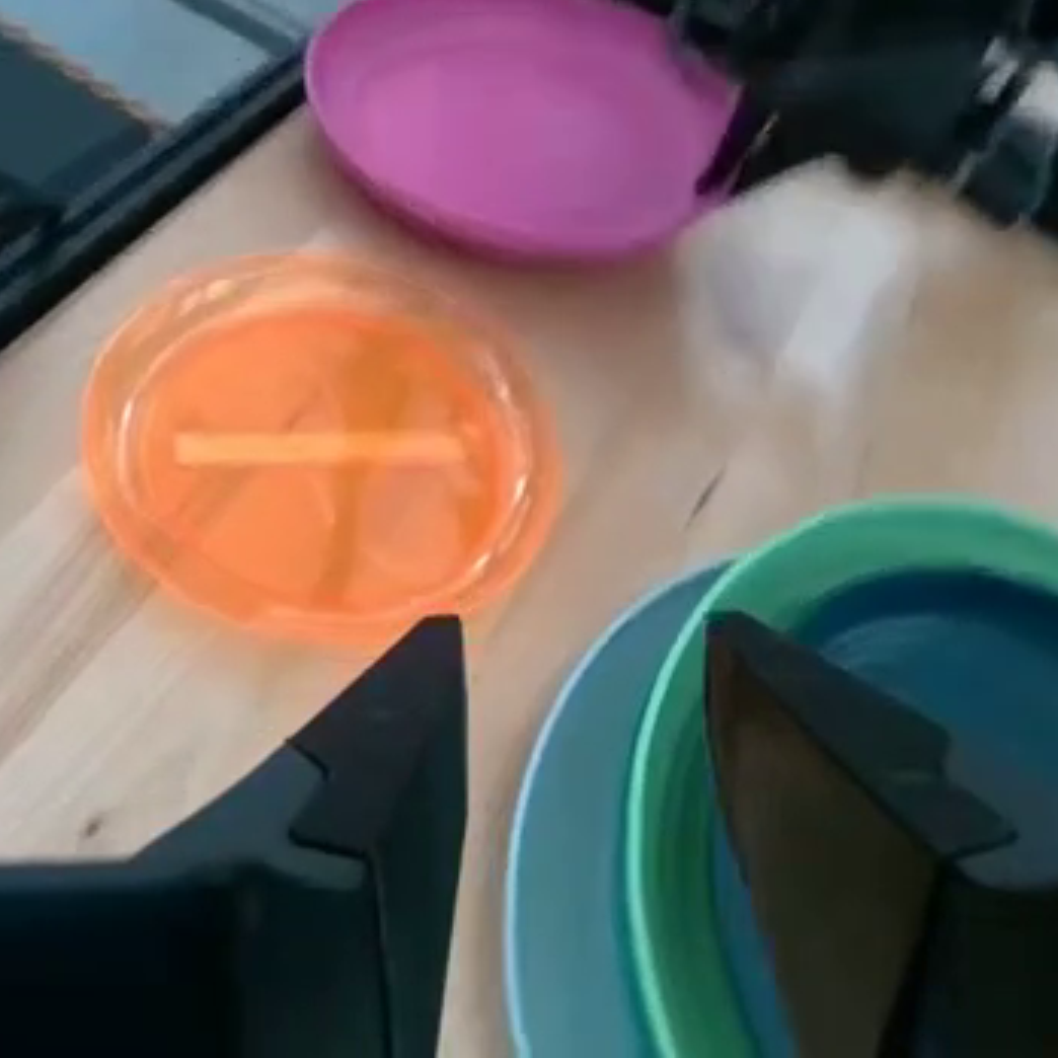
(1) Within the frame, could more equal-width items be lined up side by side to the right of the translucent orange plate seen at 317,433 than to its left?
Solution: Yes.
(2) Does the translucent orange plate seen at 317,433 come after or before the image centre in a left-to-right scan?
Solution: Before.
